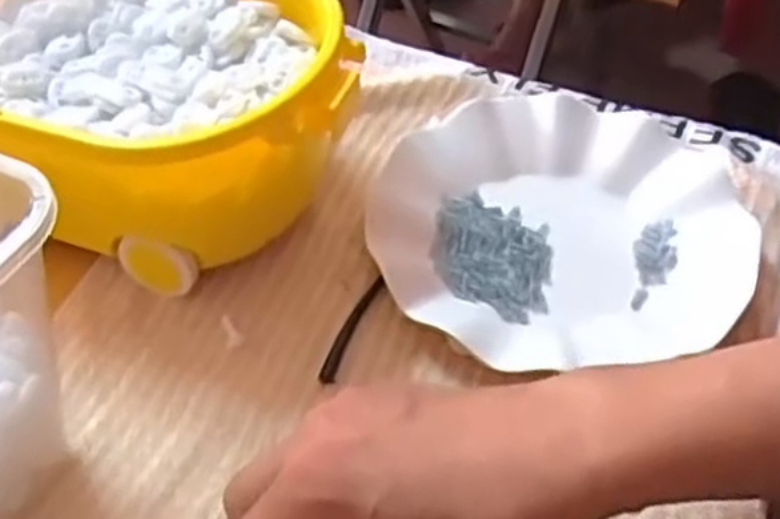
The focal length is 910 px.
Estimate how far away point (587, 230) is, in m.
0.450
